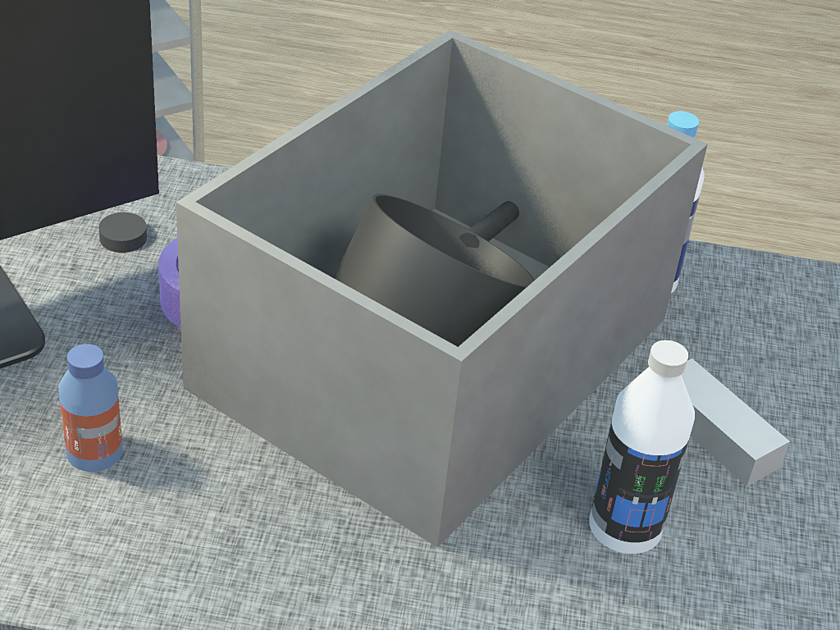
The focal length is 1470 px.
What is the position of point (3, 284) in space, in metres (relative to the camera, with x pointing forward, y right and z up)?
(1.477, -0.417, 0.031)

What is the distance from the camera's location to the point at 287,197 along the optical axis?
1.38 meters

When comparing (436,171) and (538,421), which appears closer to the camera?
(538,421)

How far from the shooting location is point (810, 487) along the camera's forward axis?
1.36 metres

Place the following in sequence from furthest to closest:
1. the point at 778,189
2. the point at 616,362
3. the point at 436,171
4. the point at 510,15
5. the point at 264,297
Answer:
1. the point at 510,15
2. the point at 778,189
3. the point at 436,171
4. the point at 616,362
5. the point at 264,297

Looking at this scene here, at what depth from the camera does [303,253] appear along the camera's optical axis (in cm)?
144.7

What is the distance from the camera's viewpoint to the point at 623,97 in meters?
3.50

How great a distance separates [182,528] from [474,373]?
302mm

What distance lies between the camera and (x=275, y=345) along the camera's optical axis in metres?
1.27

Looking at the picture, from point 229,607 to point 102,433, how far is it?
196 millimetres

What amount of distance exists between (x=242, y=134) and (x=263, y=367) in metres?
2.03

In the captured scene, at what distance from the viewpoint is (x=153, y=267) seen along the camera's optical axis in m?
1.53

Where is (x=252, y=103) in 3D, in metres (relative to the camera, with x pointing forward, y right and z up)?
(3.357, -0.382, 0.481)

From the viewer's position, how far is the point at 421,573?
4.109 ft

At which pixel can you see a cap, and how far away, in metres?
(122, 232), 1.544 metres

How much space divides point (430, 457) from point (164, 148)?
5.268 feet

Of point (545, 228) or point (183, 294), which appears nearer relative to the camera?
point (183, 294)

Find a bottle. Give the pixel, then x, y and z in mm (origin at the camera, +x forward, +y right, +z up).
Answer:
(90, 411), at (1262, -282, -83)

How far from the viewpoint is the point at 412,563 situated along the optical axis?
126.0 cm
